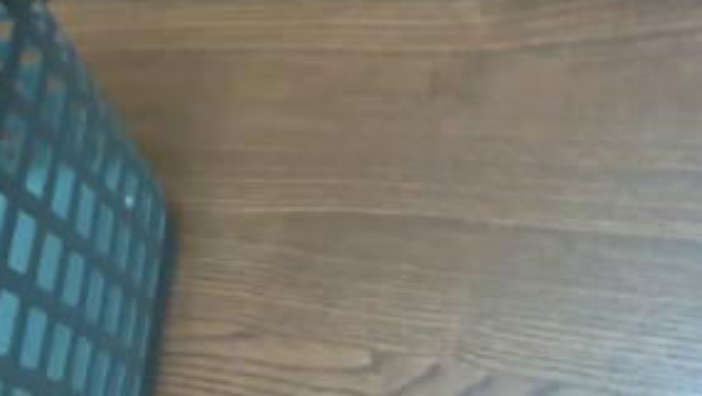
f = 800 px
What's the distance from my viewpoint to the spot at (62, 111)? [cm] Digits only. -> 36.5
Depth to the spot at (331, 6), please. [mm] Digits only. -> 592
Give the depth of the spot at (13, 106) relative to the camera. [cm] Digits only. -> 32.6
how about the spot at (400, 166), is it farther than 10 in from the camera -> yes
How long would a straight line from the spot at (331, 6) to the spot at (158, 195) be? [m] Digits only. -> 0.199
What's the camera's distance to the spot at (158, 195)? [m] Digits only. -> 0.490
